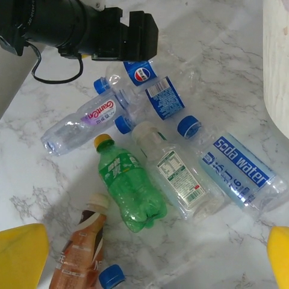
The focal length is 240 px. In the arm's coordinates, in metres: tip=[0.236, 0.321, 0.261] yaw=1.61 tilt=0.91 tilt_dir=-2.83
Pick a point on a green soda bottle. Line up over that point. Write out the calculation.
Green soda bottle: at (126, 193)
Where the gripper would land: (221, 250)
Offset right in the image ≈ -0.109 m
Offset up in the image ≈ 0.069 m
Image right, in the arm's axes = (cos(yaw), sin(yaw)) = (cos(1.61), sin(1.61)) = (-0.039, 0.999)
Image up, in the arm's axes = (-sin(yaw), cos(yaw)) = (-0.999, -0.039)
Move = offset right × image right + offset up × image up = -0.109 × (-0.039, 0.999) + 0.069 × (-0.999, -0.039) = (-0.065, -0.112) m
Goal = tip + move = (0.236, 0.321) + (-0.065, -0.112) = (0.171, 0.209) m
Length of the move = √((-0.065)² + (-0.112)²) = 0.129 m
Lined up before moving (within 0.02 m)? 0.129 ≥ 0.02, so no
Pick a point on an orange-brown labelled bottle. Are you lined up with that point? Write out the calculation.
Orange-brown labelled bottle: at (81, 247)
Where the gripper would land: (221, 250)
Offset right in the image ≈ -0.178 m
Offset up in the image ≈ 0.004 m
Image right, in the arm's axes = (cos(yaw), sin(yaw)) = (cos(1.61), sin(1.61)) = (-0.039, 0.999)
Image up, in the arm's axes = (-sin(yaw), cos(yaw)) = (-0.999, -0.039)
Move = offset right × image right + offset up × image up = -0.178 × (-0.039, 0.999) + 0.004 × (-0.999, -0.039) = (0.003, -0.178) m
Goal = tip + move = (0.236, 0.321) + (0.003, -0.178) = (0.239, 0.143) m
Length of the move = √(0.003² + (-0.178)²) = 0.178 m
Lined up (within 0.02 m)? 0.178 ≥ 0.02, so no
